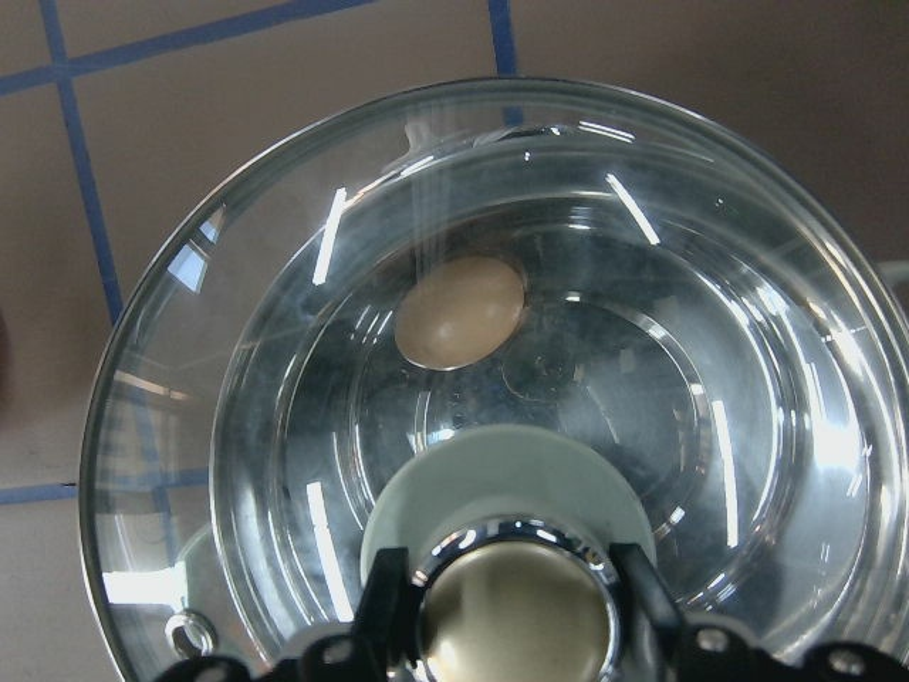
(1) How far off is the egg at [459, 313] from whoever took this picture (centimetres)?
Solution: approx. 27.0cm
(2) To pick up the egg at [459, 313], how wide is it across (centimetres)?
Solution: approx. 5.7cm
(3) How far does the lid lie from the point of view of this shot (centimetres)?
Solution: approx. 26.2cm
